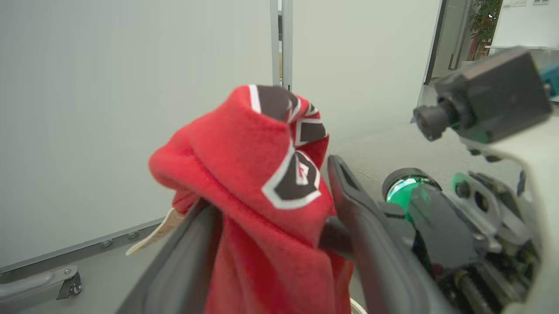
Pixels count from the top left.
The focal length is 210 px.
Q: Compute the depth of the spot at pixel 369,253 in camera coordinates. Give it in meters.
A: About 0.062 meters
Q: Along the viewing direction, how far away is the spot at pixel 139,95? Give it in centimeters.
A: About 60.3 centimeters
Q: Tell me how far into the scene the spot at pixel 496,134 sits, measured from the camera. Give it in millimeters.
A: About 84 millimeters
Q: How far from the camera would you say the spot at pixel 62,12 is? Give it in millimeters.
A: About 460 millimeters
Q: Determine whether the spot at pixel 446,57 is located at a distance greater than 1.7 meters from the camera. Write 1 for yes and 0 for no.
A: 1
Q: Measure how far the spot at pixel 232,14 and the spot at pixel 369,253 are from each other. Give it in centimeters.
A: About 76.1 centimeters
